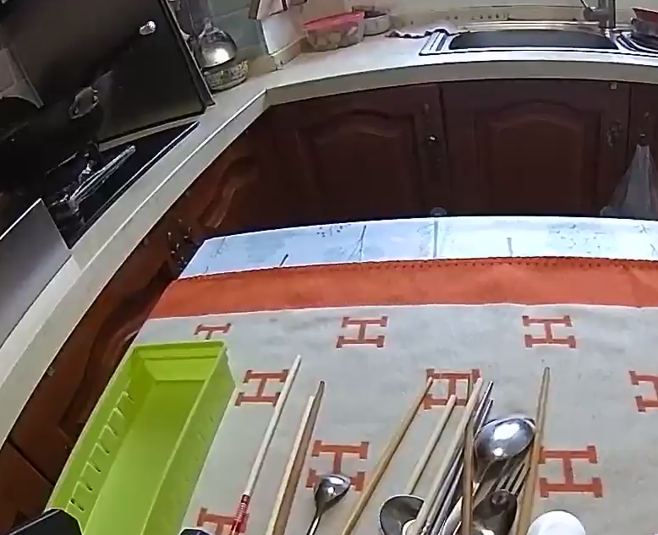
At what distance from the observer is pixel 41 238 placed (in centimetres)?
56.9

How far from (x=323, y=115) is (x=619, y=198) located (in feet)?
2.043

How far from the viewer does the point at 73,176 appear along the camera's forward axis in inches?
33.10

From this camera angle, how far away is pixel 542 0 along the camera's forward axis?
1.236 m

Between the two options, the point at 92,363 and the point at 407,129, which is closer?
the point at 92,363

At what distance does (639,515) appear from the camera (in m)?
0.271

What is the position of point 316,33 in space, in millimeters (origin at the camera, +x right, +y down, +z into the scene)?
(-56, -613, 1258)

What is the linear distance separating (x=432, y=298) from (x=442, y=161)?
59.6cm

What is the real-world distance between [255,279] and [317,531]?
34.1cm

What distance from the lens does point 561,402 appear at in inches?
14.45

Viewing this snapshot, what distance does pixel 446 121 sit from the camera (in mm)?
986

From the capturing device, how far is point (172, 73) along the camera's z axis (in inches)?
37.64

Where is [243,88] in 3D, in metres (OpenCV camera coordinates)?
(-0.202, -0.407, 1.112)

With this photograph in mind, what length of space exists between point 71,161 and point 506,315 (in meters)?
0.776

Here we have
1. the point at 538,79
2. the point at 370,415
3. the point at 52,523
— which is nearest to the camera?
the point at 52,523

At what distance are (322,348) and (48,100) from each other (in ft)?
3.330

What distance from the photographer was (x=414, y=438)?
378 millimetres

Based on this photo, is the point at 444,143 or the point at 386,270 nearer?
the point at 386,270

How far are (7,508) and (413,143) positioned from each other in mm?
922

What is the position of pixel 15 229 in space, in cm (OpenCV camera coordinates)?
(-36.6, -6.7, 52.8)

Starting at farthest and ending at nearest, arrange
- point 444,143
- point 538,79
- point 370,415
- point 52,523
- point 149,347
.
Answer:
point 444,143, point 538,79, point 149,347, point 370,415, point 52,523

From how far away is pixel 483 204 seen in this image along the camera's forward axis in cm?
106.3

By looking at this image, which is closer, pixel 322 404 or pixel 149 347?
pixel 322 404
